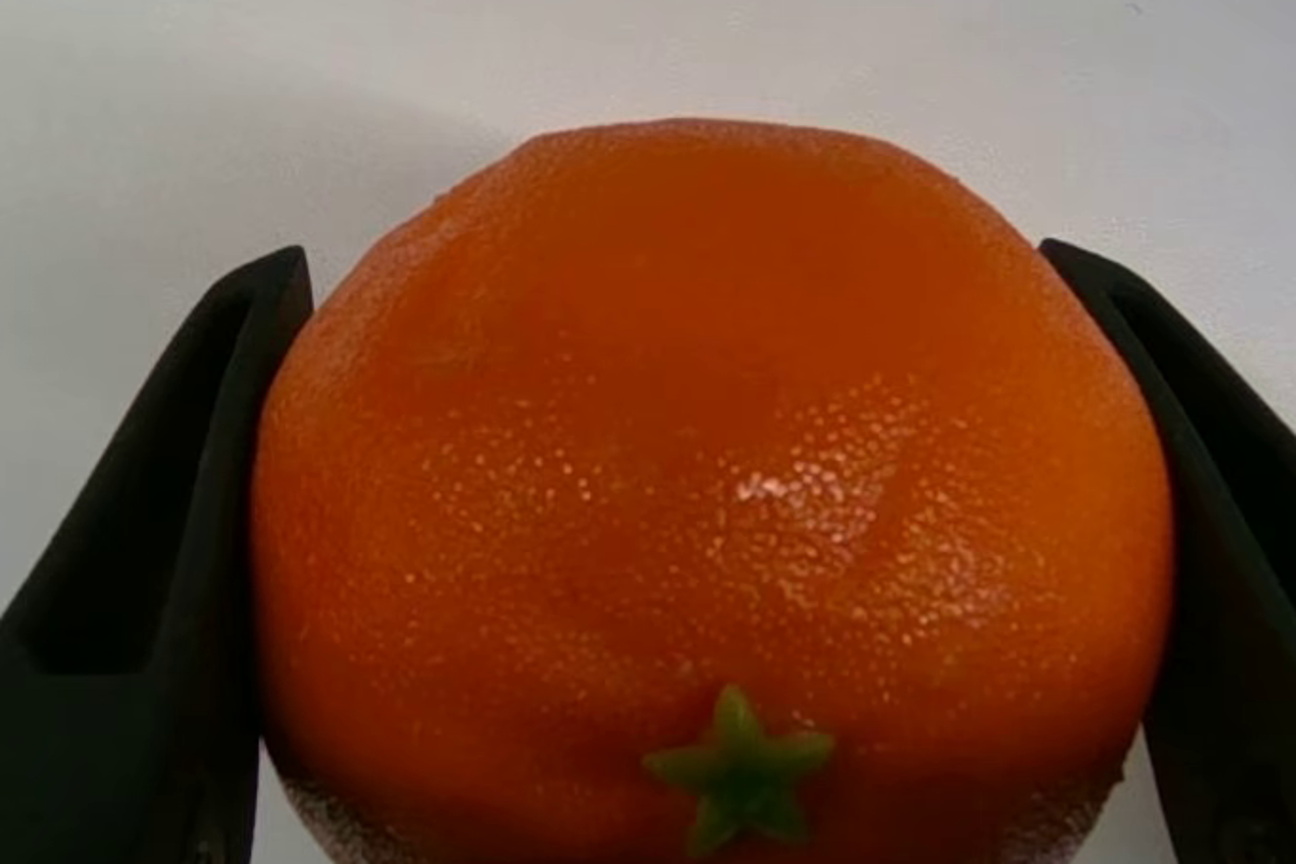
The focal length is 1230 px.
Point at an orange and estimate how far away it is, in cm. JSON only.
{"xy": [714, 554], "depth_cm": 7.0}
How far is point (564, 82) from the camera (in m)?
0.159
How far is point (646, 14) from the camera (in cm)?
15.8
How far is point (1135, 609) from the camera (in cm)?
8.0
